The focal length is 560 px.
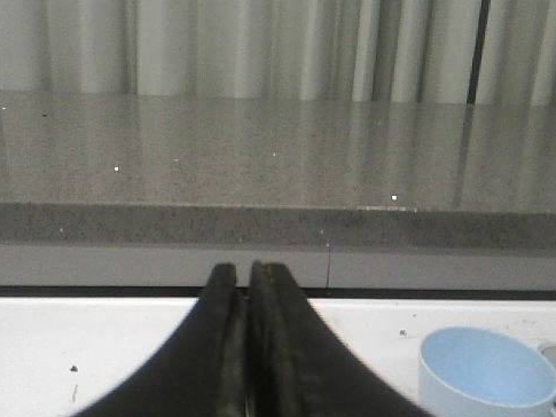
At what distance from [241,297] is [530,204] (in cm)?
53.1

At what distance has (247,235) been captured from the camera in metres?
0.532

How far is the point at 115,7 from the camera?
0.971 metres

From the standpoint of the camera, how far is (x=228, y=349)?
0.264 ft

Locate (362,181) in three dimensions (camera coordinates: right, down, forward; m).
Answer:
(0.090, -0.029, 0.605)

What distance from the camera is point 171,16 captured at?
3.171 ft

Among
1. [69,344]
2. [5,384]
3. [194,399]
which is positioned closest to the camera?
[194,399]

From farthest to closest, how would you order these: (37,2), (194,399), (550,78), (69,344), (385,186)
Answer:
(550,78), (37,2), (385,186), (69,344), (194,399)

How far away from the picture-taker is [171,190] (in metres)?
0.548

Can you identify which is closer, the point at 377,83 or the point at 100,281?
the point at 100,281

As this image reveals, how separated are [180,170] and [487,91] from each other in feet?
2.424

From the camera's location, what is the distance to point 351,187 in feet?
1.927

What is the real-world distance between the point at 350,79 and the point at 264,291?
38.53 inches

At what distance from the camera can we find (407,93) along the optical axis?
1066 millimetres

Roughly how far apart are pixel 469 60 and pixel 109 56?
0.666 m

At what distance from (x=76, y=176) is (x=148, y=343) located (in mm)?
201

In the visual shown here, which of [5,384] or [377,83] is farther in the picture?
[377,83]

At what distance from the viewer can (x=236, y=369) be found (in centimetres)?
7.7

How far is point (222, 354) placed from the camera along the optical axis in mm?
78

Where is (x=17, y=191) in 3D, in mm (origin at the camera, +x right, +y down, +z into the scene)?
(-244, -16, 522)

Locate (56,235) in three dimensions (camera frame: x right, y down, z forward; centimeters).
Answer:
(-20.4, 2.5, 51.6)

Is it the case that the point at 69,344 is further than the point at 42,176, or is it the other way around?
the point at 42,176

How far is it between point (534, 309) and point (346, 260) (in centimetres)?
18.5
